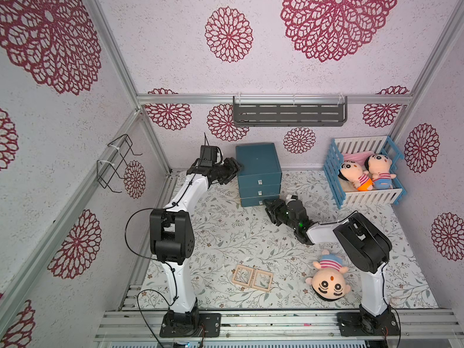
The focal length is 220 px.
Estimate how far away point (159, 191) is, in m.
1.214
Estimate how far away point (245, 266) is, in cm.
88.8
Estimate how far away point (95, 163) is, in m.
0.733
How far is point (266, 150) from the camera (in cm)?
101.6
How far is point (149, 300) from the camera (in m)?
0.810
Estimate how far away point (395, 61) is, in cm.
85.9
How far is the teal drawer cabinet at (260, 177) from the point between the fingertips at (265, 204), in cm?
12.0
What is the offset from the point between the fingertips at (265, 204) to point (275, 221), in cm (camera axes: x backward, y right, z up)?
6.5, 4.0, -6.6
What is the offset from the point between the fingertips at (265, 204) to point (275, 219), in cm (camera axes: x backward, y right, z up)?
7.3, 4.1, -5.9
